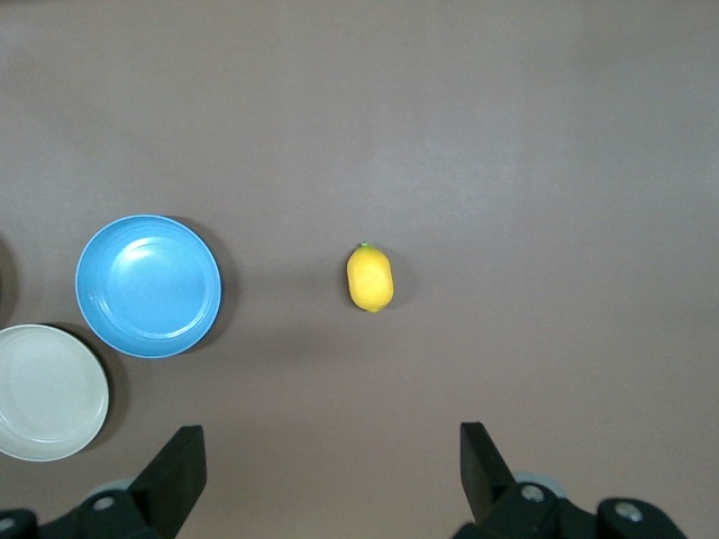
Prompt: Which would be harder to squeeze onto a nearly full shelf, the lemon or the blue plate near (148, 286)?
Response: the blue plate

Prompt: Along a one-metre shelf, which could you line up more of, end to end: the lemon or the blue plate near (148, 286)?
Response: the lemon

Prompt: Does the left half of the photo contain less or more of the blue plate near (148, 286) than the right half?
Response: more

